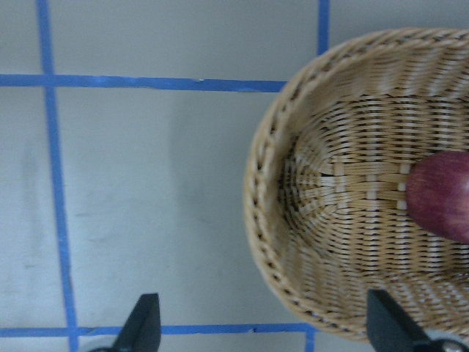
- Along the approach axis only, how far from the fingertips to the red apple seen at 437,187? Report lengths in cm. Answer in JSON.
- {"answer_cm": 10.8}
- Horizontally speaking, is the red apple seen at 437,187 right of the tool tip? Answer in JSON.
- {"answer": true}
